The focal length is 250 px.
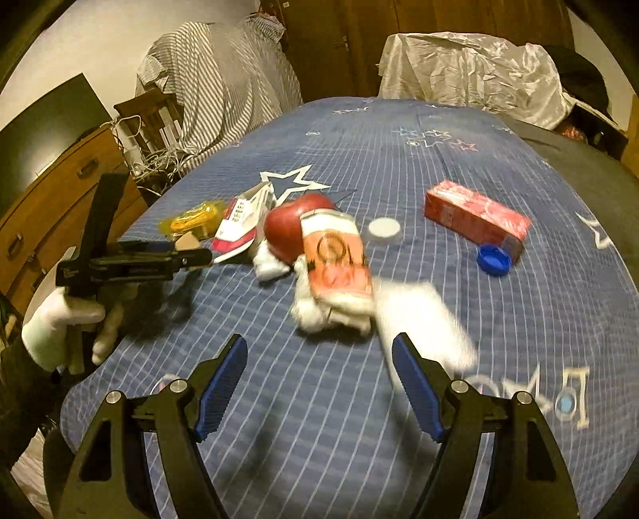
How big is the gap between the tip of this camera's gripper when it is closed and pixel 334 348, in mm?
49

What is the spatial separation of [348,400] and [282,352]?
62 mm

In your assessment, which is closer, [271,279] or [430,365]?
[430,365]

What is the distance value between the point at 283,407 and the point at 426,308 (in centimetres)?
11.9

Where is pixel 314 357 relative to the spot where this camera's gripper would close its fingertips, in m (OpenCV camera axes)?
(-0.005, 0.025, 0.042)

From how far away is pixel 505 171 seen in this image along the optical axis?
0.335m

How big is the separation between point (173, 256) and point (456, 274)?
10.17 inches

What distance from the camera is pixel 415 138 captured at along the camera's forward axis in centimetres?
46.3

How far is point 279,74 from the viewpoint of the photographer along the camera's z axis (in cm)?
145.1

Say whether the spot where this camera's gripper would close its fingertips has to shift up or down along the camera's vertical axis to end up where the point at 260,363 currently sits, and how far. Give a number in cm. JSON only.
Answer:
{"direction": "down", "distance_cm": 3.2}

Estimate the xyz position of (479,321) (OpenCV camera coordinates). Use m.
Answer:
(0.133, 0.040, 0.171)

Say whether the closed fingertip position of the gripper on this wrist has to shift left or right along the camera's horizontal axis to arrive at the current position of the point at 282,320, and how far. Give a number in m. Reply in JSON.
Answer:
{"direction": "left", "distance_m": 0.032}

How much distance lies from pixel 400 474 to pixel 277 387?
104 millimetres

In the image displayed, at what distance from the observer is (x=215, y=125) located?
101.8cm

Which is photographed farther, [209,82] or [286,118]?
[209,82]

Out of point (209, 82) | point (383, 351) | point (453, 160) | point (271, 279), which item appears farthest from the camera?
point (209, 82)

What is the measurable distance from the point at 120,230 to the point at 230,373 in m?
1.046

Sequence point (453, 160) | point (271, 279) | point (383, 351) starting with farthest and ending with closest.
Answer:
point (453, 160) → point (271, 279) → point (383, 351)

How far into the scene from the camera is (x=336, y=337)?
17.9 cm

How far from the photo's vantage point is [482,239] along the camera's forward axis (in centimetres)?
21.8

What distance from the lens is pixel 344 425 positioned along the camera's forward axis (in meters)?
0.134

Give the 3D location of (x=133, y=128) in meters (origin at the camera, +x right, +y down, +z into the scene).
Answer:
(-0.979, -0.761, 0.834)

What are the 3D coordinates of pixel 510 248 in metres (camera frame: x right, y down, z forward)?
(0.194, -0.025, 0.194)

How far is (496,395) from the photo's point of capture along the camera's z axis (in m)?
0.127

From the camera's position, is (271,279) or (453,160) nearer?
(271,279)

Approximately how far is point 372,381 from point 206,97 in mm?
1426

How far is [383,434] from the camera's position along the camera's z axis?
12.5cm
